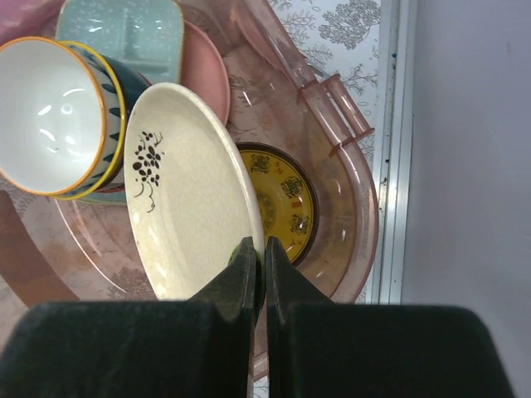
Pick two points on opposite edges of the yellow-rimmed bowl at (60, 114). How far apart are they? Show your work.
Physical span ≈ 10.5 cm
Opposite edges: (60, 44), (60, 194)
Span in the image = 194 - 44 = 150 px
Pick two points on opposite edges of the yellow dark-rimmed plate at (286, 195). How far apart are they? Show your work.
Physical span ≈ 12.2 cm
Opposite edges: (269, 145), (303, 258)
Span in the image = √((303 - 269)² + (258 - 145)²) = 118 px
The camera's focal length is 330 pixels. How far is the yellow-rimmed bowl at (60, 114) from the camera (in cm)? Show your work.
Depth = focal length · physical span / span in the image = 330 · 10.5 / 150 = 23.1 cm
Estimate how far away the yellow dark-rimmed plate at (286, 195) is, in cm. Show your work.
Depth = focal length · physical span / span in the image = 330 · 12.2 / 118 = 34.1 cm
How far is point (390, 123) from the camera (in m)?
0.371
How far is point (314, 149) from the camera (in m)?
0.356
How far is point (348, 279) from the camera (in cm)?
19.8
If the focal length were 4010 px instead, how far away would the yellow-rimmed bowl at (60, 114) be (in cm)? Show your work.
Depth = focal length · physical span / span in the image = 4010 · 10.5 / 150 = 280.7 cm
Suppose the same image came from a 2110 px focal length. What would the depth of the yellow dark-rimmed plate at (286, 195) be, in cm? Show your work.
Depth = focal length · physical span / span in the image = 2110 · 12.2 / 118 = 218.2 cm
